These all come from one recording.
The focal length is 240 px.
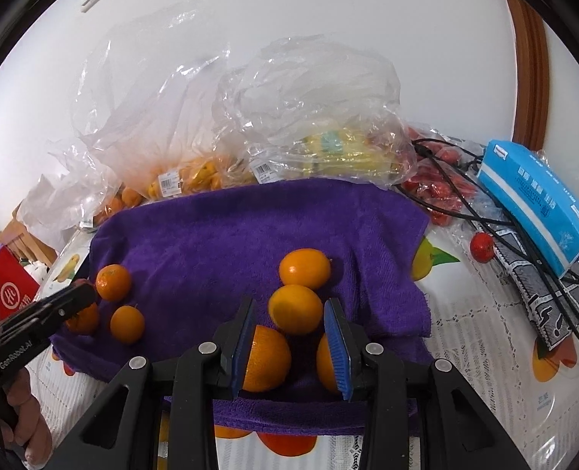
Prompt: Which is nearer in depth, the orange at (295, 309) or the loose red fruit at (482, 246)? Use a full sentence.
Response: In the comparison between the orange at (295, 309) and the loose red fruit at (482, 246), the closer to the camera is the orange.

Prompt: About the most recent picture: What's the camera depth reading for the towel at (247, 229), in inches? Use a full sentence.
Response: Looking through the camera, the towel at (247, 229) is about 9.5 inches away.

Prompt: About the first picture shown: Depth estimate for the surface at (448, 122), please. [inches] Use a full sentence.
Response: The surface at (448, 122) is at a depth of 12.3 inches.

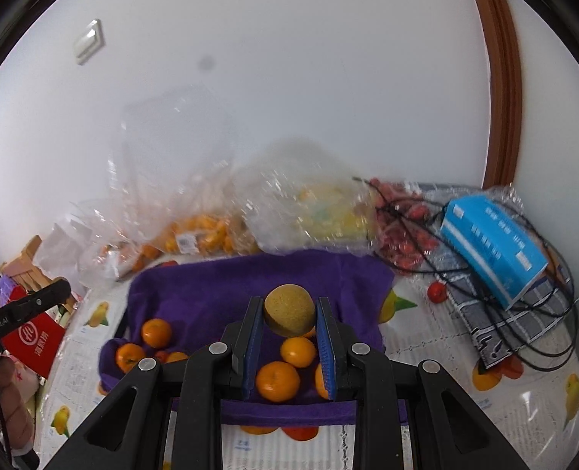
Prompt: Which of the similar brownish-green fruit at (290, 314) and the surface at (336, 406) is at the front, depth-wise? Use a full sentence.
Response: Of the similar brownish-green fruit at (290, 314) and the surface at (336, 406), the shallower in depth is the similar brownish-green fruit at (290, 314).

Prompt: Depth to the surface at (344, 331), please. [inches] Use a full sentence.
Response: The distance between the camera and the surface at (344, 331) comes out to 3.5 inches.

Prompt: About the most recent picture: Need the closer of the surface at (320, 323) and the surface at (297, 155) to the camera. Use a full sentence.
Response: Comparing the surface at (320, 323) with the surface at (297, 155), the nearer to the camera is the surface at (320, 323).

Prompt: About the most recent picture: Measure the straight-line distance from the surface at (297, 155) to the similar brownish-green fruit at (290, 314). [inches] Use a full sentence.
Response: The estimated distance from the similar brownish-green fruit at (290, 314) to the surface at (297, 155) is 14.2 inches.

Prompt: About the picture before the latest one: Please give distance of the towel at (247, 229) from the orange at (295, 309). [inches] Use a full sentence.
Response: From the towel at (247, 229) to the orange at (295, 309) it is 5.0 inches.

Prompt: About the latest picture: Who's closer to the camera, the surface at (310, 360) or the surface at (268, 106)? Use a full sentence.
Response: Comparing how far the surface at (310, 360) and the surface at (268, 106) are from the camera, the nearer is the surface at (310, 360).

